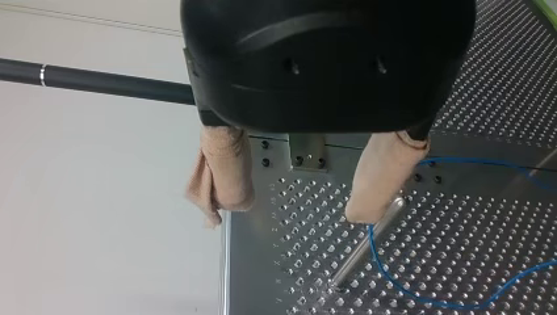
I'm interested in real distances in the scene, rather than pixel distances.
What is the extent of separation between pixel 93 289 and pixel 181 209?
11.5 cm

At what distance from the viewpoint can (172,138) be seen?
0.50 m

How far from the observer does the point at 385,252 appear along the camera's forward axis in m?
0.46

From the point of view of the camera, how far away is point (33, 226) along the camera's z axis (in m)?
0.39

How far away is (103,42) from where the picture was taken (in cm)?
62.5

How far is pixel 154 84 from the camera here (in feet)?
1.91

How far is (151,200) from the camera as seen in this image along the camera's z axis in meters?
0.43

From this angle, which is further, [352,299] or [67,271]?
[352,299]

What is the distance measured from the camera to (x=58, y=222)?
393 mm

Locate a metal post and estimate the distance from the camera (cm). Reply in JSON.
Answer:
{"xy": [364, 247], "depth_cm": 35.6}

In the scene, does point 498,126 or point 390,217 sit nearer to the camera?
point 390,217

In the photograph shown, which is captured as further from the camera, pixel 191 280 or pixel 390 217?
pixel 191 280

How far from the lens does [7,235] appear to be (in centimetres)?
37.4

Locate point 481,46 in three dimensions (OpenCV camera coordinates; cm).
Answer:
(41.7, -26.0, 84.3)

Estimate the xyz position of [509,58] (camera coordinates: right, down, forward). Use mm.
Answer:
(472, -233, 837)

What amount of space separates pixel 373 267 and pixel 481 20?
29.66 inches

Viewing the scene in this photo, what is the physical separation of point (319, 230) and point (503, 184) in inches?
12.17

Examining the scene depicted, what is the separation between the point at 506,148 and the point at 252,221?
1.456ft
